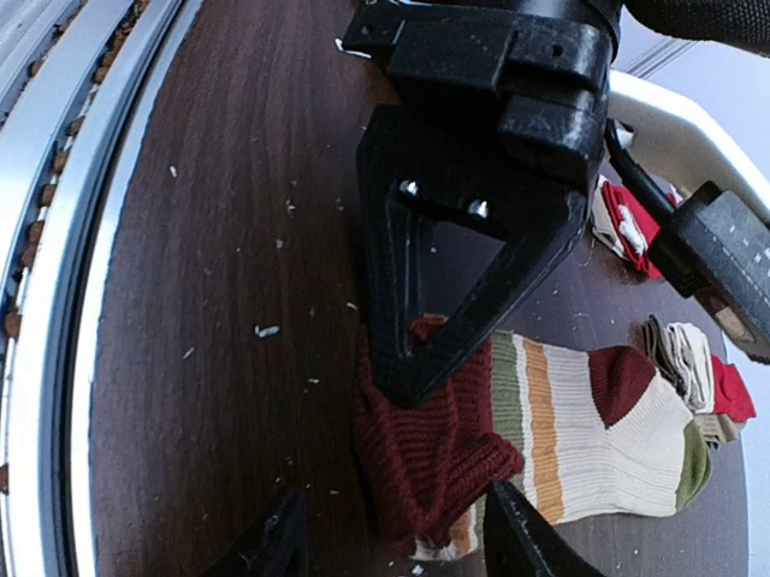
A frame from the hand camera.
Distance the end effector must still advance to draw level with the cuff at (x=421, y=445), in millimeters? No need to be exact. 21
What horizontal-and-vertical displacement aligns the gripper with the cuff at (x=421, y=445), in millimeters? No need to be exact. right: 7 and up: 0
